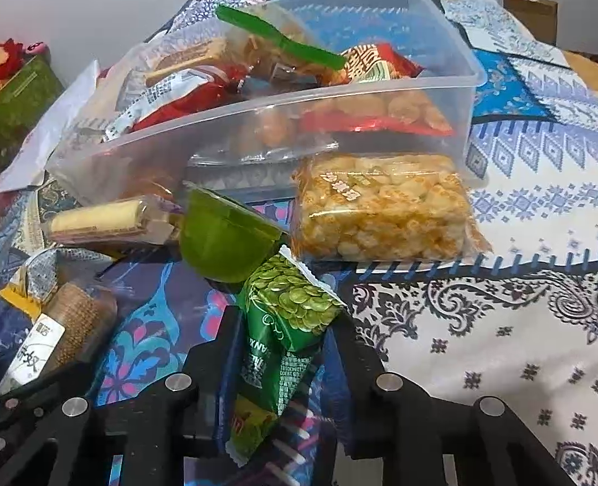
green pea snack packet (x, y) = (284, 339)
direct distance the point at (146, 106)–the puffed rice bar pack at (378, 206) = 0.148 meters
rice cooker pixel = rice cooker not visible
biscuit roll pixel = (68, 328)
